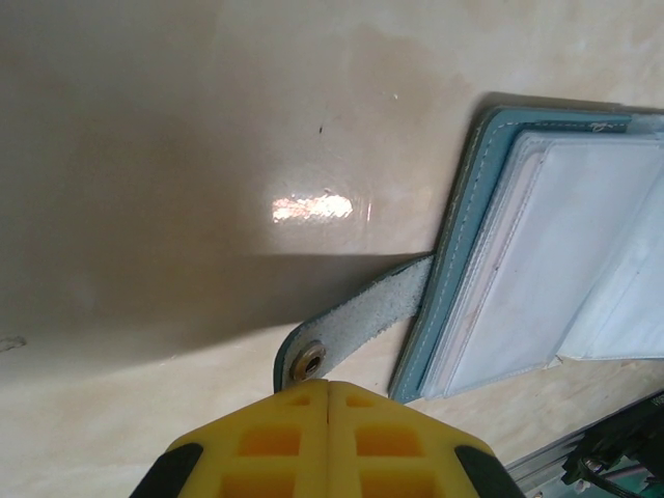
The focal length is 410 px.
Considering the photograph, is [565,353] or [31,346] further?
[565,353]

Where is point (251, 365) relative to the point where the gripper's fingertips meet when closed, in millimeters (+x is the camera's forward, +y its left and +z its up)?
(15, 20, 4)

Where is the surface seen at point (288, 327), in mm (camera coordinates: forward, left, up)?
(107, 10, -20)

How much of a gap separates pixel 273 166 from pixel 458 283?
0.068 m

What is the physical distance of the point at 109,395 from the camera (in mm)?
94

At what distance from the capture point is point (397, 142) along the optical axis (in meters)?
0.091

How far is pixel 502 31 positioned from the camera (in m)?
0.087

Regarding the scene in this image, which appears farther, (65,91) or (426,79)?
(426,79)

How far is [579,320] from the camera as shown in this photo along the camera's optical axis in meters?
0.162

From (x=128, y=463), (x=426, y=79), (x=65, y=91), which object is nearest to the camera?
(x=65, y=91)

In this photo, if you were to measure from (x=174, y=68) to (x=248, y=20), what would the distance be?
1.4 cm

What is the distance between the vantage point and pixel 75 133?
0.208ft

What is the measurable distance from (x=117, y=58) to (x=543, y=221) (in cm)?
10.8

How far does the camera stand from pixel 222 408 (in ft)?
0.370

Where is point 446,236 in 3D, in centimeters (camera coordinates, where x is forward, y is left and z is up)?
(10.9, -3.3, 0.4)

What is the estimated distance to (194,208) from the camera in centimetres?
7.8

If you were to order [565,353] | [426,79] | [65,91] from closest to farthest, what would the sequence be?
[65,91] < [426,79] < [565,353]

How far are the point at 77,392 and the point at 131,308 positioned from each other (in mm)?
25

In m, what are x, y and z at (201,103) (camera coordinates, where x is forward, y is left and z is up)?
(0.069, 0.021, 0.025)

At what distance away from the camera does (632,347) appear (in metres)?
0.177

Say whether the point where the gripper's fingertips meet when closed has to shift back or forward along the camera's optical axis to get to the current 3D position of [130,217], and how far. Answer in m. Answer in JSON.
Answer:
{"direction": "back", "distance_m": 0.020}

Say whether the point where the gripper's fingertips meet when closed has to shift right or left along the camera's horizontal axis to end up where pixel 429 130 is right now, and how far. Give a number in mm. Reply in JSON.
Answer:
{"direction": "right", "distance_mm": 23}

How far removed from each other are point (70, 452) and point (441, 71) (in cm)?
12.3

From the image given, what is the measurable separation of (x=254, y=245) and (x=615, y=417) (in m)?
0.363

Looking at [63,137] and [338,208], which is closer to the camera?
[63,137]

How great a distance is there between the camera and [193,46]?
0.210 feet

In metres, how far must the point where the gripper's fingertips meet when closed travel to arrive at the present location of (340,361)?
0.020
